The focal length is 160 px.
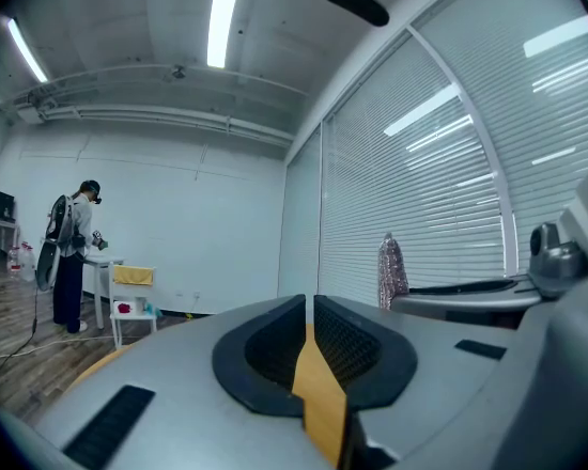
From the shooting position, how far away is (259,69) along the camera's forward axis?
1.53 metres

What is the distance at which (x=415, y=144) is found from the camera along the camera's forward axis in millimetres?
485

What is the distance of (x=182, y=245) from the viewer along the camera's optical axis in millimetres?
1863

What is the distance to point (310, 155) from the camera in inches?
57.06

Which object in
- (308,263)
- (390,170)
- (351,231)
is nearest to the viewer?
(390,170)

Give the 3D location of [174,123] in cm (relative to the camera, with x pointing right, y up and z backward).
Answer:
(-159.1, 140.6, -156.7)

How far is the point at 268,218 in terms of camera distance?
85.41 inches

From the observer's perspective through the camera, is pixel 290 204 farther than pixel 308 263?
Yes

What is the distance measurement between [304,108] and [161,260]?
266.3 centimetres

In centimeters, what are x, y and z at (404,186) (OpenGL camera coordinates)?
(44.5, 19.0, -54.9)

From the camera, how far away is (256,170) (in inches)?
85.39

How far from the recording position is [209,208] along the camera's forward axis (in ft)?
6.49

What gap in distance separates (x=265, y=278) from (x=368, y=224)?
5.480ft

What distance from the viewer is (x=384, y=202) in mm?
650

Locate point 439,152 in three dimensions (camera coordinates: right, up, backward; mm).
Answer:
(509, 280, -394)

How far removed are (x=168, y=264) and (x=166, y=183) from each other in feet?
3.52

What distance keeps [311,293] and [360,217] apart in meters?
0.73

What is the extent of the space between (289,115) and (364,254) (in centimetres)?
233.5

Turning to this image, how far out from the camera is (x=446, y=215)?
39.5 centimetres

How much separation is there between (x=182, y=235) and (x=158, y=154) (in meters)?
1.26

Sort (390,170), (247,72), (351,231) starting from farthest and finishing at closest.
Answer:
(247,72), (351,231), (390,170)

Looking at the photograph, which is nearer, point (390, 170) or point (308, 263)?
point (390, 170)

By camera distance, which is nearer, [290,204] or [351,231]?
[351,231]
